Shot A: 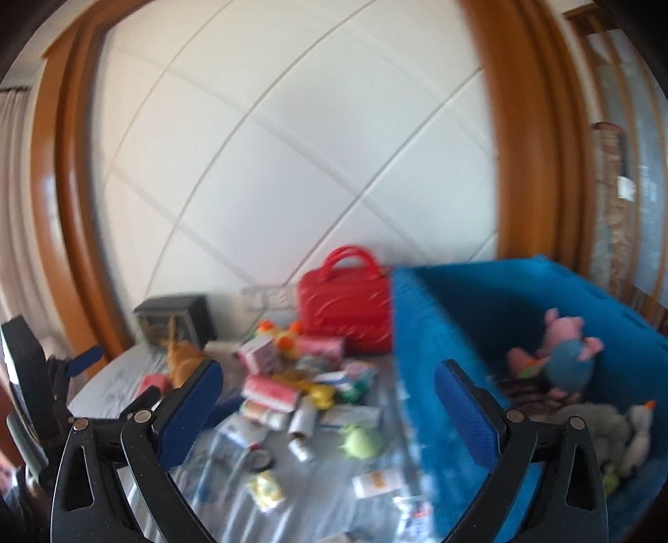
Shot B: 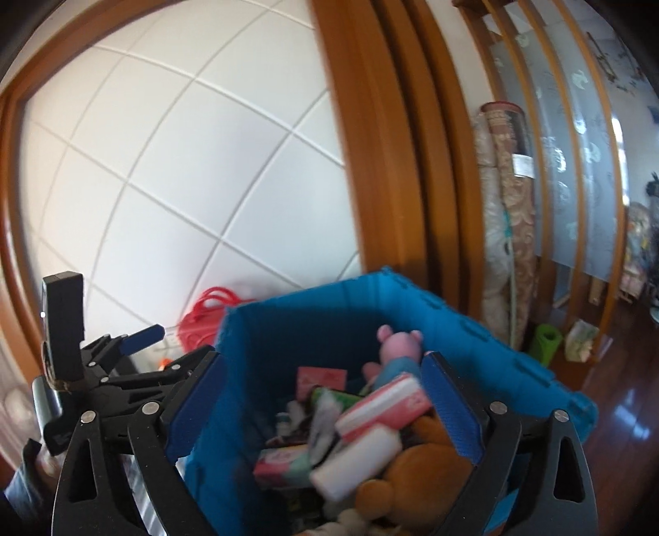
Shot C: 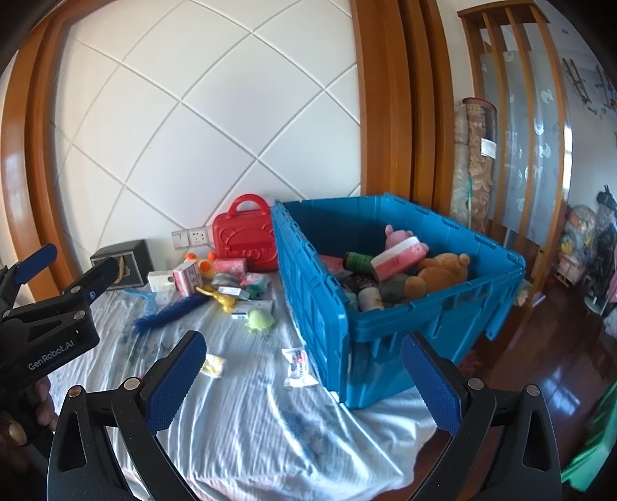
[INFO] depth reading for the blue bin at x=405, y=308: 0.25 metres.
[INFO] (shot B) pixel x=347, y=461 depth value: 0.22 metres.
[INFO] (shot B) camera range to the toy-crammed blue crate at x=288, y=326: 0.61 metres.
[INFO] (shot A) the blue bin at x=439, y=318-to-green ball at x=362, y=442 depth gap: 0.11 metres.
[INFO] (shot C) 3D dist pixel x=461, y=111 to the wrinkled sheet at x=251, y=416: 1.52 metres.
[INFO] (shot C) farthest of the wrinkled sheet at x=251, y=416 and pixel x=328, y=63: Pixel x=328, y=63.
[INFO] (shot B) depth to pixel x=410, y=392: 0.27 metres.
